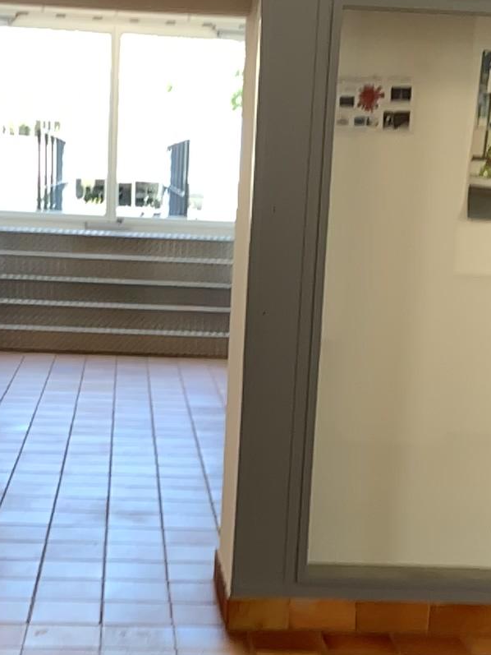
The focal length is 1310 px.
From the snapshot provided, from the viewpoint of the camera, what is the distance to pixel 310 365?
465 centimetres

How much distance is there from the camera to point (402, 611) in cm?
471

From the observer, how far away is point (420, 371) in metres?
4.86

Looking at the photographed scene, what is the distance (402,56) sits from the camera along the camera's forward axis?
4.69m

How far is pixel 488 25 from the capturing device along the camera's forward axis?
4.67 m

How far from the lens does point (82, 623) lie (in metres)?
4.55

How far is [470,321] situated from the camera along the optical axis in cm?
485

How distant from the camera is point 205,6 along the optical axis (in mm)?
4536

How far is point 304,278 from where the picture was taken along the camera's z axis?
4.44m
